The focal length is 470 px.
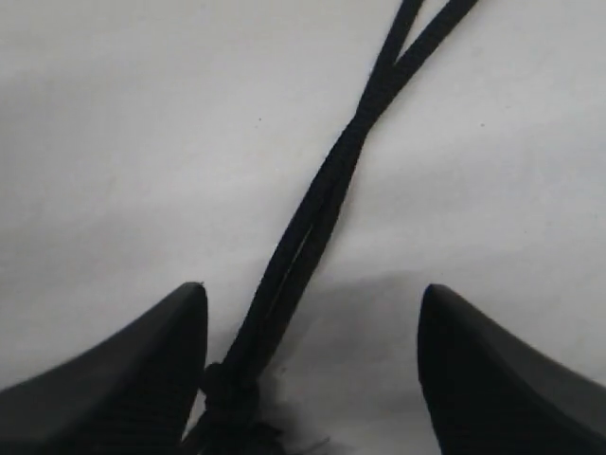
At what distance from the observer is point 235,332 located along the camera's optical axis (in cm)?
17.9

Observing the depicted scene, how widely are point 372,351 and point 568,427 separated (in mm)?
108

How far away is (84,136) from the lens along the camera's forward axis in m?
0.19

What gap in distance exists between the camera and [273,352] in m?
0.17

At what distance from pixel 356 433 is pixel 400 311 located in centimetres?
4.7

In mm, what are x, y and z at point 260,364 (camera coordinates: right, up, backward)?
(-15, -56, -167)

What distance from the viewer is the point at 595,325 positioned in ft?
0.52

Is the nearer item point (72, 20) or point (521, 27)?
point (521, 27)

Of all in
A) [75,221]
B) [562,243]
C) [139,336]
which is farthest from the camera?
[75,221]

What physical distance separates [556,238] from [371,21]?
10.2 cm

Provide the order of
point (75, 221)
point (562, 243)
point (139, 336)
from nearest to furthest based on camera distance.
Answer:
point (139, 336), point (562, 243), point (75, 221)

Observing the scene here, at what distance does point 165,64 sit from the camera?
0.19 meters

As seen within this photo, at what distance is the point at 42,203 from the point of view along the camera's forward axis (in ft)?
0.64

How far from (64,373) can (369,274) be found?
0.375ft

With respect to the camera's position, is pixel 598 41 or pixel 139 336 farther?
pixel 598 41

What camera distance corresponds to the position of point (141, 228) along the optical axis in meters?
0.19

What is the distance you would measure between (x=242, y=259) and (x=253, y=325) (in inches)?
1.06

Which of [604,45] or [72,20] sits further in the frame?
[72,20]

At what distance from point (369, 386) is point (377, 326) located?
0.071 ft

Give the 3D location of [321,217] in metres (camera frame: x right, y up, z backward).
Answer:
(0.007, -0.003, -0.167)

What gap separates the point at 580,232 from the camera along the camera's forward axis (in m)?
0.16

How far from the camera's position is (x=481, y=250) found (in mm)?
166

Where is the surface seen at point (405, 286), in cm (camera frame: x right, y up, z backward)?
(3.8, -2.8, -16.9)
